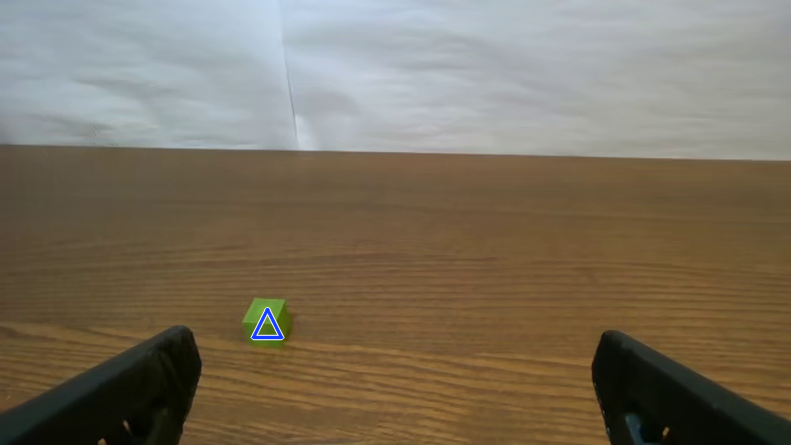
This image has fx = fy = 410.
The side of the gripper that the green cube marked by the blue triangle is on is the left.
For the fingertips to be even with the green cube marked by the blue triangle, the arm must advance 159 millimetres.
